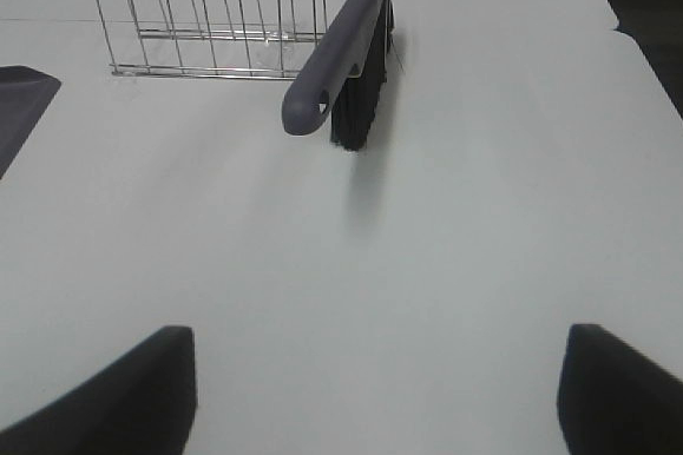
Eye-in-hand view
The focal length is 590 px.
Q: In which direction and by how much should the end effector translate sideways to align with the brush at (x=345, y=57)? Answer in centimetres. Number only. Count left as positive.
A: +1.7
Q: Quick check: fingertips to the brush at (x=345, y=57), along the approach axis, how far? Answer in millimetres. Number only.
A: 354
